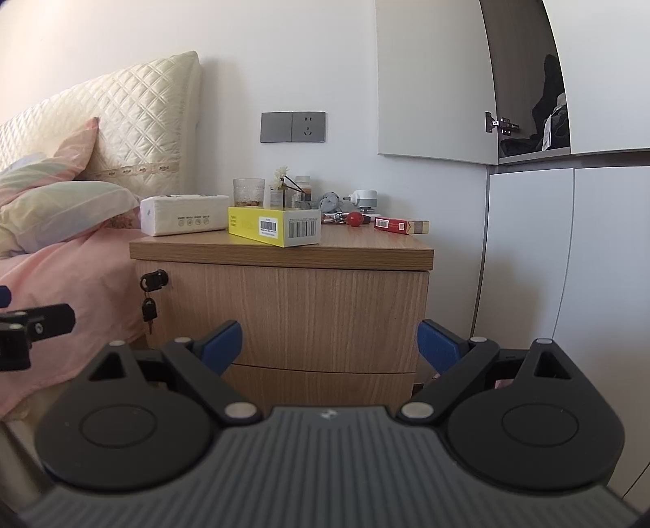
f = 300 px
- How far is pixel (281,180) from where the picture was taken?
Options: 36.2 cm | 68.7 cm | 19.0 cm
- 68.7 cm
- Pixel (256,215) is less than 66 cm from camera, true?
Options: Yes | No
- Yes
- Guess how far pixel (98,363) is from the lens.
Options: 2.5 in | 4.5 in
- 2.5 in
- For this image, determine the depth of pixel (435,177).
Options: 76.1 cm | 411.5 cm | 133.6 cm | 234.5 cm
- 76.1 cm
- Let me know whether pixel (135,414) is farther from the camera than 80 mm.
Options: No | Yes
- No
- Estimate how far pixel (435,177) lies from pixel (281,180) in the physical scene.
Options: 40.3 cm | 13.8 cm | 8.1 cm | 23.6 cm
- 40.3 cm
